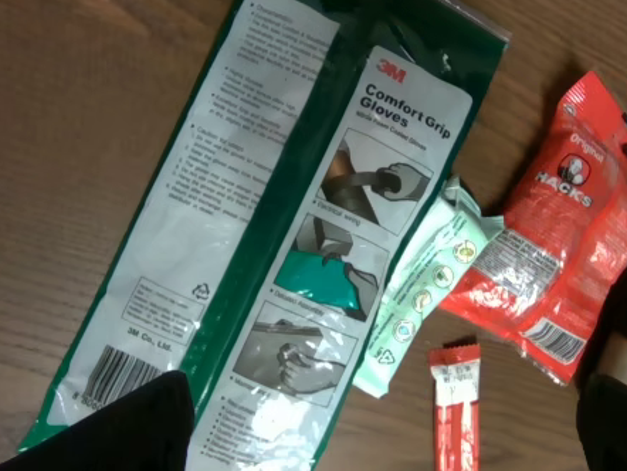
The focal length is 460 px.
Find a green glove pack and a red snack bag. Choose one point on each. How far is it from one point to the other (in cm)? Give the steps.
Green glove pack: pixel (352, 63), depth ≈ 23.3 cm
Red snack bag: pixel (587, 207), depth ≈ 26.2 cm
Offset in the image plane ≈ 15.1 cm
Depth offset = 26.2 − 23.3 = 2.9 cm
Distance = √(offset in the image plane² + depth offset²) = √(15.1² + 2.9²) = 15.4 cm
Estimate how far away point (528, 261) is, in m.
0.263
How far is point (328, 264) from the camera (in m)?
0.229
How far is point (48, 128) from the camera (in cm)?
21.9
